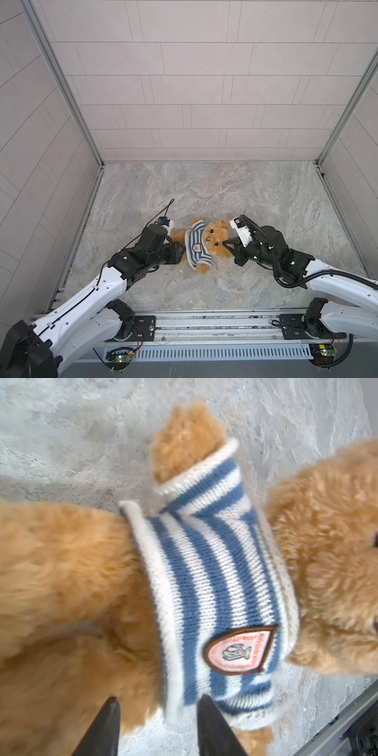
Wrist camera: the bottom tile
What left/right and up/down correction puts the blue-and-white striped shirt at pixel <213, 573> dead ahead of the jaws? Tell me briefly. Move 0.028 metres right and 0.034 metres up.
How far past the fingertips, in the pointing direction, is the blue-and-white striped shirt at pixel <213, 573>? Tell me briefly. 0.043 metres more.
